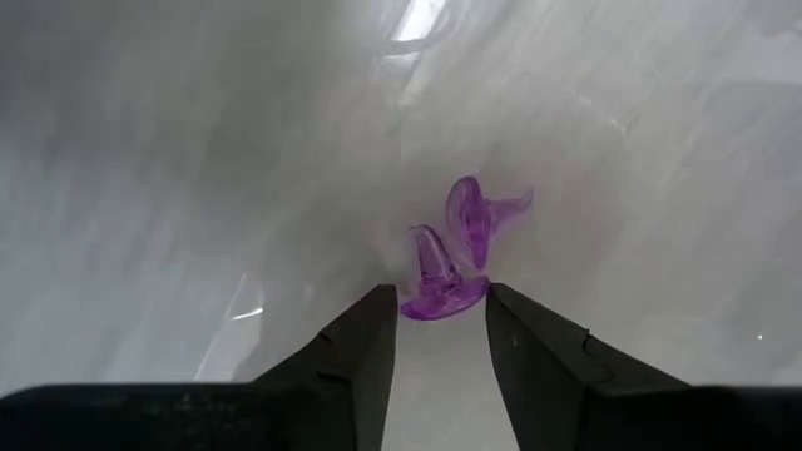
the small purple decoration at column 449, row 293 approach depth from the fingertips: 5 mm
